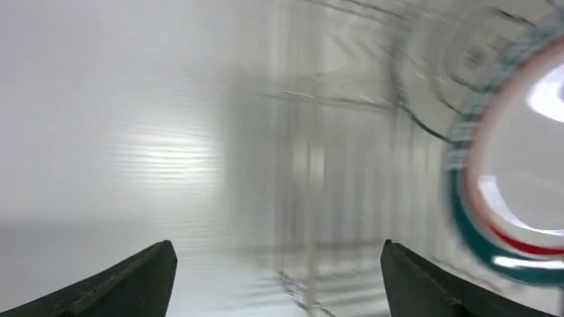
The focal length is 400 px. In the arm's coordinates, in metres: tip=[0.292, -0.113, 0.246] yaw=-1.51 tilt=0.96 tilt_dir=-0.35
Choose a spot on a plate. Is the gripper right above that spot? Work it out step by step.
Plate: at (529, 154)
Going straight down, the gripper lands at: (155, 218)
Gap right in the image ≈ 0.187 m
Gap up in the image ≈ 0.045 m
Image right, in the arm's axes = (cos(yaw), sin(yaw)) = (cos(-1.51), sin(-1.51)) = (0.061, -0.998)
Image up, in the arm's axes = (-sin(yaw), cos(yaw)) = (0.998, 0.061)
Move = gap right × image right + gap up × image up = 0.187 × (0.061, -0.998) + 0.045 × (0.998, 0.061) = (0.056, -0.184) m
Target = tip + move = (0.292, -0.113) + (0.056, -0.184) = (0.348, -0.297) m
Length of the move = √(0.056² + (-0.184)²) = 0.192 m
Lined up (within 0.02 m)? 0.192 ≥ 0.02, so no
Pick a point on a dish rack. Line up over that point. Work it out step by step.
Dish rack: at (358, 180)
Going straight down, the gripper lands at: (155, 218)
Gap right in the image ≈ 0.235 m
Gap up in the image ≈ 0.037 m
Image right, in the arm's axes = (cos(yaw), sin(yaw)) = (cos(-1.51), sin(-1.51)) = (0.061, -0.998)
Image up, in the arm's axes = (-sin(yaw), cos(yaw)) = (0.998, 0.061)
Move = gap right × image right + gap up × image up = 0.235 × (0.061, -0.998) + 0.037 × (0.998, 0.061) = (0.051, -0.232) m
Target = tip + move = (0.292, -0.113) + (0.051, -0.232) = (0.343, -0.345) m
Length of the move = √(0.051² + (-0.232)²) = 0.238 m
Already lined up (within 0.02 m)? 0.238 ≥ 0.02, so no
